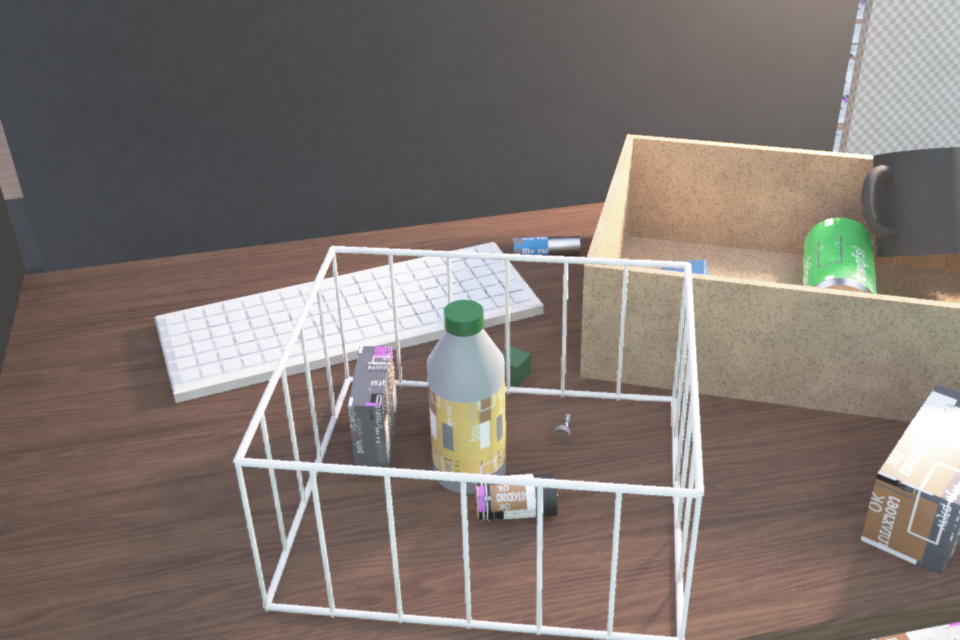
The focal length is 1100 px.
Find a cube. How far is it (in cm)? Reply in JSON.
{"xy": [518, 366], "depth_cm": 98.1}
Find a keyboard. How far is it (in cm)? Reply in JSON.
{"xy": [267, 320], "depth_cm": 106.0}
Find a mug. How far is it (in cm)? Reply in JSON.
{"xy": [914, 202], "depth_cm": 101.7}
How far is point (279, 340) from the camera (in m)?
1.036
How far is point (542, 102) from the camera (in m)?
1.371
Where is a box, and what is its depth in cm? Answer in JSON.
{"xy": [373, 407], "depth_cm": 86.5}
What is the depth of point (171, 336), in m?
1.045
